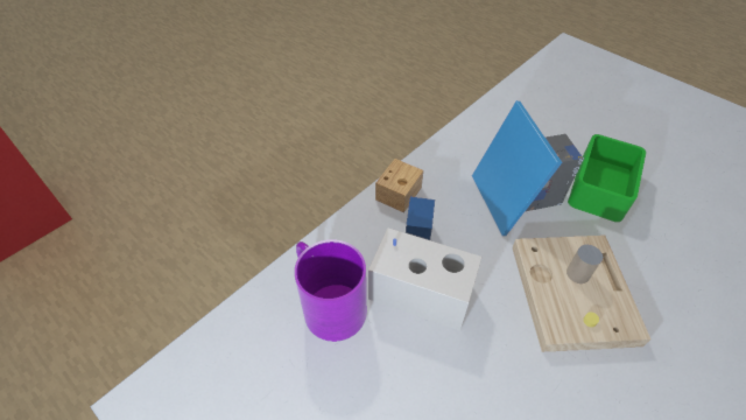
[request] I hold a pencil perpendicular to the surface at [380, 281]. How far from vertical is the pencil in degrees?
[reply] 90 deg
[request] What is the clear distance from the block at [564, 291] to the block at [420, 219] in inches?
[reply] 4.8 inches
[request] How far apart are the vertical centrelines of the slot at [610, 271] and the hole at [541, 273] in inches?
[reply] 3.8 inches
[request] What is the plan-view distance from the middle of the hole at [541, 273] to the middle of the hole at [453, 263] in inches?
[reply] 5.2 inches
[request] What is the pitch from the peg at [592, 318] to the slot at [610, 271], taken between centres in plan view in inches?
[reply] 3.5 inches
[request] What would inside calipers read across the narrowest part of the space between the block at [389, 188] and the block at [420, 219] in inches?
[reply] 0.6 inches
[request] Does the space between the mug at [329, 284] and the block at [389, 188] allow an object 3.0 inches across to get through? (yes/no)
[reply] Yes
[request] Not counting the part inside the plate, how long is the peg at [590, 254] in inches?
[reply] 1.9 inches
